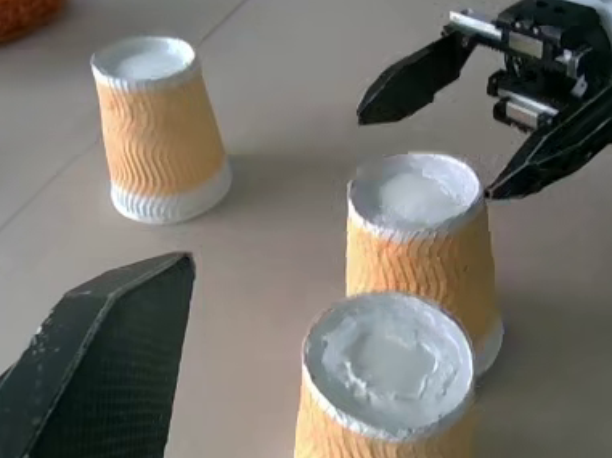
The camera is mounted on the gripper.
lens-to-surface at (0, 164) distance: 40.7 centimeters
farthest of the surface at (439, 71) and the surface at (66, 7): the surface at (66, 7)
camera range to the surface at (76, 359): 6.7 centimeters
